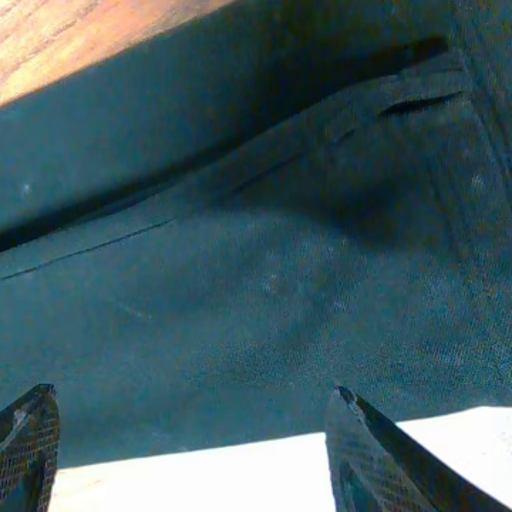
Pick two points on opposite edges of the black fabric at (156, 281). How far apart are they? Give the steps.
Actual size: about 17.9 cm
Edge pixels: (126, 51), (179, 450)
Size in the image = sqrt((179 - 126)^2 + (450 - 51)^2) = 403 px
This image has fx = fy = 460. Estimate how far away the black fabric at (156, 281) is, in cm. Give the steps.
Distance from the camera = focal length * actual size / size in the image = 460 * 17.9 / 403 = 20.4 cm
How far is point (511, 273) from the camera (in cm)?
15.9
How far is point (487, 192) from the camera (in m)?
0.160
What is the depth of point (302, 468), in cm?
19.4
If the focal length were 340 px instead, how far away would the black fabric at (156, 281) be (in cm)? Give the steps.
Distance from the camera = focal length * actual size / size in the image = 340 * 17.9 / 403 = 15.1 cm
